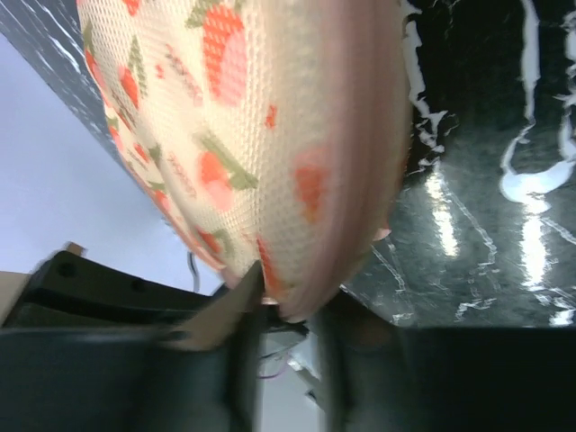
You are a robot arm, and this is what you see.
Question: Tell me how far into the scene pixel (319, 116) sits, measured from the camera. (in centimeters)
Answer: 9.0 centimeters.

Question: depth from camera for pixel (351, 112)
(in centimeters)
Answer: About 8.7 centimeters from the camera.

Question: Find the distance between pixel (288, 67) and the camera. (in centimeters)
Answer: Pixel (288, 67) sits about 9.1 centimeters away.

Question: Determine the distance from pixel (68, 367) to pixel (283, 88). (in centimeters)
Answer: approx 8.2 centimeters

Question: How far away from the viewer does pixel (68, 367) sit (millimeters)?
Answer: It's 32 millimeters away.

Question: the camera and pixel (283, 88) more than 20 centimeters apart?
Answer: no

